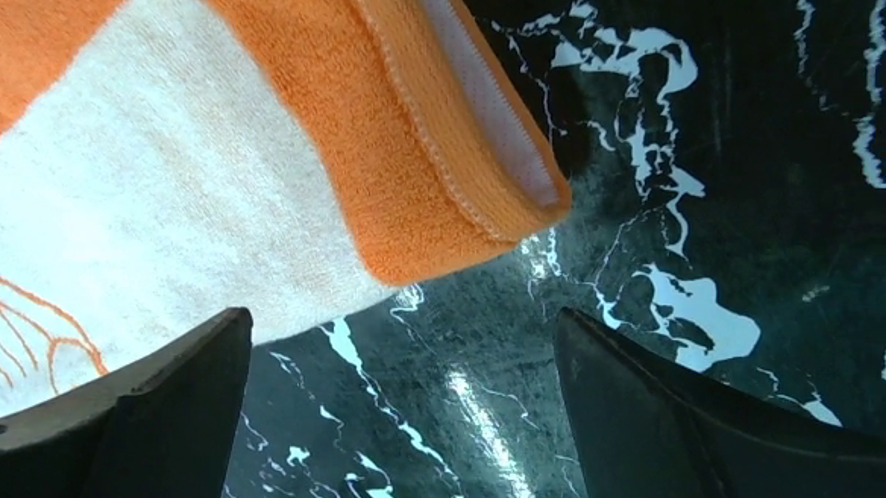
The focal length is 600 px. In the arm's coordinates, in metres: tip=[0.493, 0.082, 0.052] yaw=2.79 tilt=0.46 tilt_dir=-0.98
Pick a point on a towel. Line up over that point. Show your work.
Towel: at (211, 91)
Going straight down, the gripper lands at: (424, 281)
Gap right in the image ≈ -0.067 m
Gap up in the image ≈ 0.043 m
Image right, in the arm's axes = (cos(yaw), sin(yaw)) = (cos(2.79), sin(2.79)) = (-0.939, 0.344)
Image up, in the arm's axes = (-sin(yaw), cos(yaw)) = (-0.344, -0.939)
Move = gap right × image right + gap up × image up = -0.067 × (-0.939, 0.344) + 0.043 × (-0.344, -0.939) = (0.048, -0.063) m
New position = tip + move = (0.493, 0.082) + (0.048, -0.063) = (0.541, 0.019) m
Length of the move = √(0.048² + (-0.063)²) = 0.079 m
Lined up before the move (within 0.02 m)? 0.079 ≥ 0.02, so no
